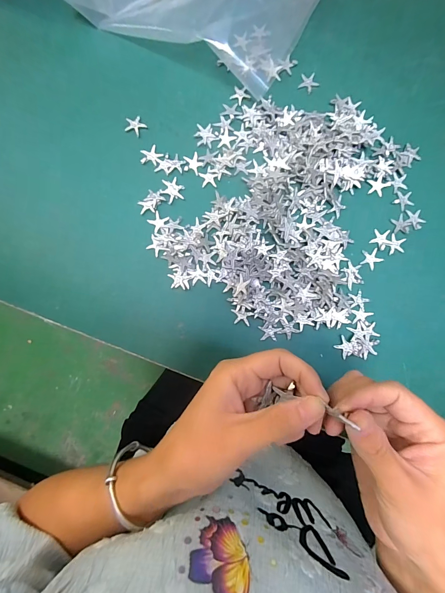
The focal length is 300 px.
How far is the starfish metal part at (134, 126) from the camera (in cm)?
33.6
